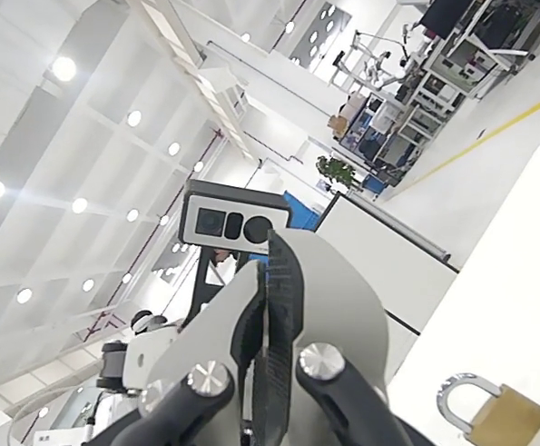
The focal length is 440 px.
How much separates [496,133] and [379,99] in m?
2.446

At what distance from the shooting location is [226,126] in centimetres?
625.5

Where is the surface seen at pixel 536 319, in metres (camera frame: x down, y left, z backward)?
(0.076, -0.213, -0.341)

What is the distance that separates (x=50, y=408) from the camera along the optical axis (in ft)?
18.001

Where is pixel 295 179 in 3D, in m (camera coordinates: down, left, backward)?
(-0.622, -0.434, -6.477)

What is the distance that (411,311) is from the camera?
221.1cm

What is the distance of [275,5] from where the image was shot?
228.28 inches

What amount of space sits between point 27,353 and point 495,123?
5.706m

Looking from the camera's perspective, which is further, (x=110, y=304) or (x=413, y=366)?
(x=110, y=304)

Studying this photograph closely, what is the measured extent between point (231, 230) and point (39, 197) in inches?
173.70

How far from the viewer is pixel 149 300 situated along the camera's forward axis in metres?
6.314

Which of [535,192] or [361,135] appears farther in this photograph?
[361,135]

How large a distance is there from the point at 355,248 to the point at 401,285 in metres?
0.305

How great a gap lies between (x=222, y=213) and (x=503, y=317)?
28.5cm

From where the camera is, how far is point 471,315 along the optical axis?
0.448 meters

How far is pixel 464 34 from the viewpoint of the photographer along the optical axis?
439.7 centimetres

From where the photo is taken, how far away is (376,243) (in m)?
2.205

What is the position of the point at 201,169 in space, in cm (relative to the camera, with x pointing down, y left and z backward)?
(-80.2, 96.9, -665.5)

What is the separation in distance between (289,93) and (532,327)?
4.950 metres

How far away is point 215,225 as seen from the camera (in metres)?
0.261

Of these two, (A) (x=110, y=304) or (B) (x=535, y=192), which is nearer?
(B) (x=535, y=192)
